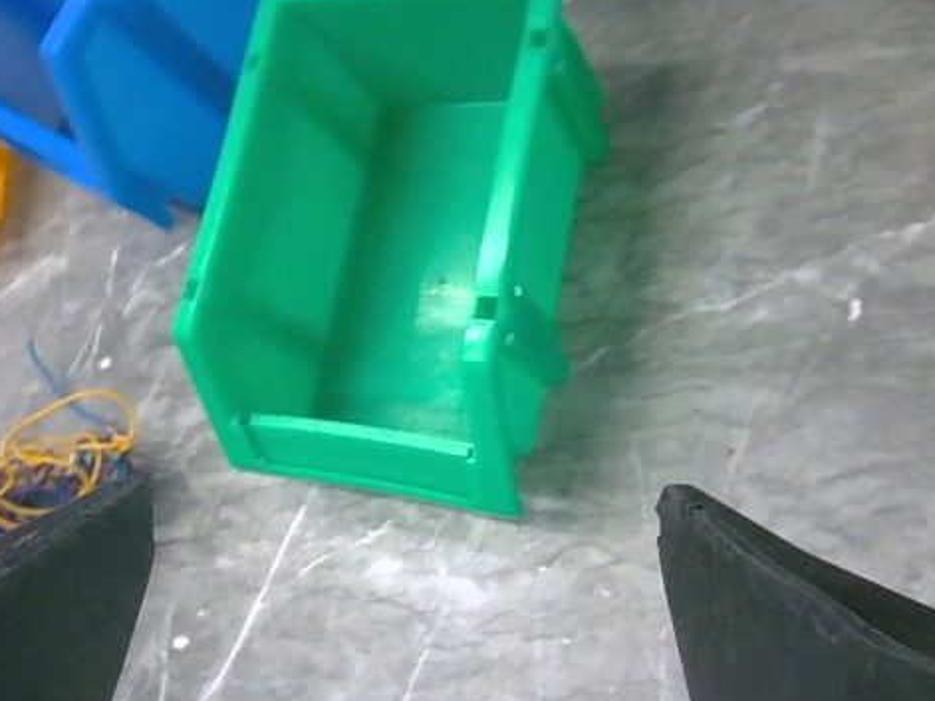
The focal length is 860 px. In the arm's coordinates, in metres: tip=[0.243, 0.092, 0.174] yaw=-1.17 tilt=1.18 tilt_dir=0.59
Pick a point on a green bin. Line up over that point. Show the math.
Green bin: pixel (368, 304)
Where the gripper would land: (624, 563)
Gap right in the image: about -0.101 m
Gap up in the image: about 0.109 m
Image right, in the arm's axes = (cos(yaw), sin(yaw)) = (cos(-1.17), sin(-1.17)) = (0.390, -0.921)
Image up, in the arm's axes = (-sin(yaw), cos(yaw)) = (0.921, 0.390)
Move = gap right * image right + gap up * image up = -0.101 * (0.390, -0.921) + 0.109 * (0.921, 0.390) = (0.061, 0.136) m
Target = tip + move = (0.243, 0.092) + (0.061, 0.136) = (0.304, 0.228) m
Distance to move = sqrt(0.061^2 + 0.136^2) = 0.149 m
Lined up already (within 0.02 m)? 0.149 >= 0.02, so no
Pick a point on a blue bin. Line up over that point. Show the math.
Blue bin: pixel (76, 16)
Where the gripper would land: (624, 563)
Gap right in the image: about -0.164 m
Gap up in the image: about 0.192 m
Image right, in the arm's axes = (cos(yaw), sin(yaw)) = (cos(-1.17), sin(-1.17)) = (0.390, -0.921)
Image up, in the arm's axes = (-sin(yaw), cos(yaw)) = (0.921, 0.390)
Move = gap right * image right + gap up * image up = -0.164 * (0.390, -0.921) + 0.192 * (0.921, 0.390) = (0.113, 0.226) m
Target = tip + move = (0.243, 0.092) + (0.113, 0.226) = (0.356, 0.318) m
Distance to move = sqrt(0.113^2 + 0.226^2) = 0.253 m
Lined up already (within 0.02 m)? 0.253 >= 0.02, so no
